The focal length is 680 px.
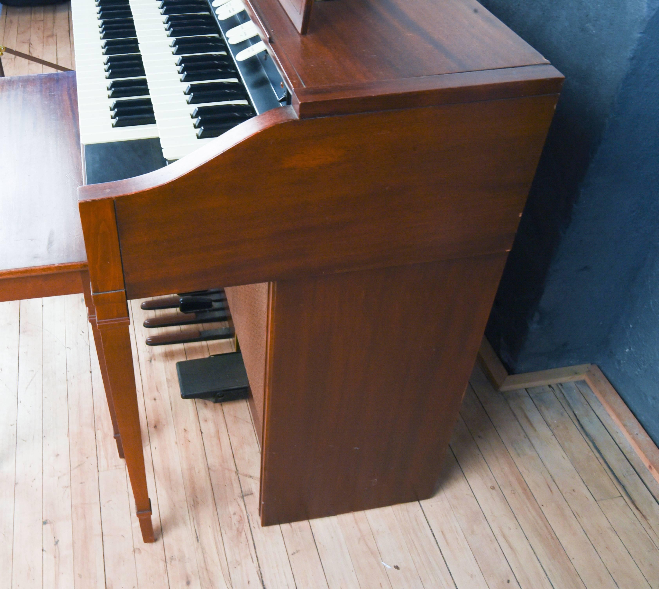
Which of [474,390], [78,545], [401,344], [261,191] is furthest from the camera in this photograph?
[474,390]

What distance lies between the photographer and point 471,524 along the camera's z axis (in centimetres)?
155

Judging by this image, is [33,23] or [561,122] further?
[33,23]

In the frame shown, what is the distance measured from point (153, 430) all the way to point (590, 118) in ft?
4.04

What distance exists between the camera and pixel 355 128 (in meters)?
0.88

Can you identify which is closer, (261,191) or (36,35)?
(261,191)

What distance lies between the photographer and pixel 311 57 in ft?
3.04

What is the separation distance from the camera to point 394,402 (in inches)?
52.5

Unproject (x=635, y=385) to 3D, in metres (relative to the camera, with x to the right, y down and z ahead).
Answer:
(0.78, 0.23, 1.73)

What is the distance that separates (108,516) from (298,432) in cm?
52

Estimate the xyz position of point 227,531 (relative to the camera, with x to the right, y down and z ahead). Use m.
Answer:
(-0.23, 0.52, 1.50)

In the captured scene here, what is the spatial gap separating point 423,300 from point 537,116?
0.36 m

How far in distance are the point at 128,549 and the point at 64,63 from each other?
246 centimetres

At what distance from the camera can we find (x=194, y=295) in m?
1.94

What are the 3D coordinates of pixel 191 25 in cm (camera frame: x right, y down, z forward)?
(-27, -53, 133)

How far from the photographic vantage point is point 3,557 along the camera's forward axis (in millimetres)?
1419

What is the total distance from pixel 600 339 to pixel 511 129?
102 cm

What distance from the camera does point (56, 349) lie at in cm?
187

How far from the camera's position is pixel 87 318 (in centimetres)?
146

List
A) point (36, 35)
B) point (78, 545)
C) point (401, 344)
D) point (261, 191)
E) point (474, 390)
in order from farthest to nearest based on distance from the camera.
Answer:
point (36, 35) > point (474, 390) > point (78, 545) > point (401, 344) > point (261, 191)

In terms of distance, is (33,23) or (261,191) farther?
(33,23)

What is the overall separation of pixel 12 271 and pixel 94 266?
20cm

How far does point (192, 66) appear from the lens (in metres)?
1.19
